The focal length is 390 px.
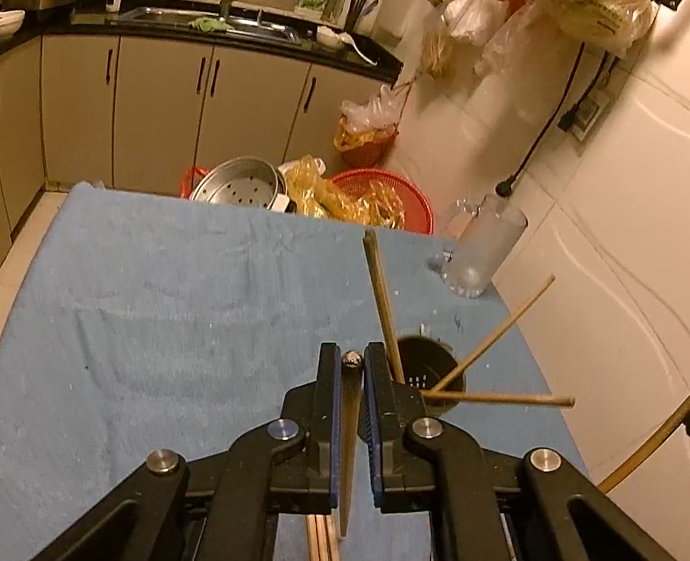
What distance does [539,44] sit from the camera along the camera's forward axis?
1.848 feet

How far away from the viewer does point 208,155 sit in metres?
1.451

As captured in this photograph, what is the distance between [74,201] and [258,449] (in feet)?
1.783

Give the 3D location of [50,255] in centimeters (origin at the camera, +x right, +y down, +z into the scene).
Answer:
(-36.3, -2.5, 37.3)

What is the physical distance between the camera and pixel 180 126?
4.343ft

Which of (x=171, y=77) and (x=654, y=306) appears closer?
(x=654, y=306)

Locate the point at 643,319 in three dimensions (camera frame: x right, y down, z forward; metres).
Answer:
(0.461, 0.069, 0.462)

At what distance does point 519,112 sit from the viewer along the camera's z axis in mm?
647

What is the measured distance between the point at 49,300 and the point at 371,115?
1109mm

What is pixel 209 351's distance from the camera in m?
0.380

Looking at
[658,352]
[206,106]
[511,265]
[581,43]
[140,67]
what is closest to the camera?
[658,352]

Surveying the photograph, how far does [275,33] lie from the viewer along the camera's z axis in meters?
1.339

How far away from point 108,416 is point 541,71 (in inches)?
33.36

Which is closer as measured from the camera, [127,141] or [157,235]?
[157,235]

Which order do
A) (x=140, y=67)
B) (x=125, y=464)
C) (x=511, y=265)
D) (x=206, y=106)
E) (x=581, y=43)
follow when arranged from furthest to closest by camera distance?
(x=206, y=106) → (x=140, y=67) → (x=511, y=265) → (x=581, y=43) → (x=125, y=464)

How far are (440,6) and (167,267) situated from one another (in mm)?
1149

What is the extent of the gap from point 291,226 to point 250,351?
0.233 metres

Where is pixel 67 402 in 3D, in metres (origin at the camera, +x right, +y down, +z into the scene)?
(-0.257, 0.118, 0.277)

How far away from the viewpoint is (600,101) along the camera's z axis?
0.525 m

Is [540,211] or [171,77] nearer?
[540,211]

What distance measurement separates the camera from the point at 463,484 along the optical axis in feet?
0.208

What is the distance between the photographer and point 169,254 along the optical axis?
450 millimetres

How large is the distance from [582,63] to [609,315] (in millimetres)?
475
